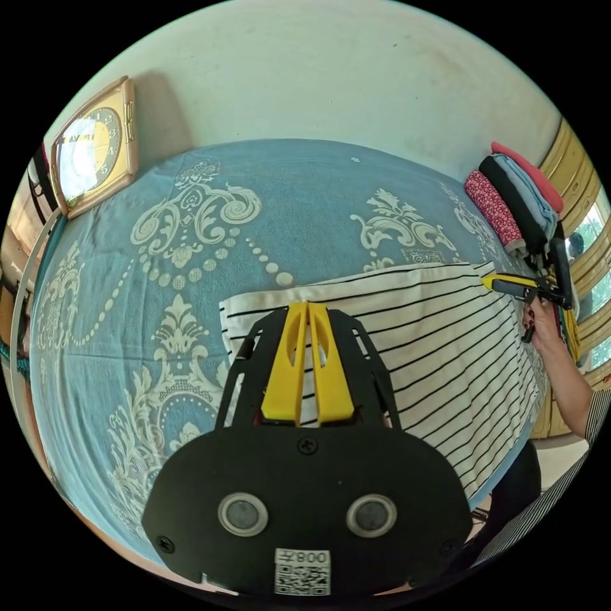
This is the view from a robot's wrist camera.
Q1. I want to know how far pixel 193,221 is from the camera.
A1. 10.4 in

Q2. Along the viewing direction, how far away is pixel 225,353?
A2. 7.9 in

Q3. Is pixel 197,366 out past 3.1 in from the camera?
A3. yes

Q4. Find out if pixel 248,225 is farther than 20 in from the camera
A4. no

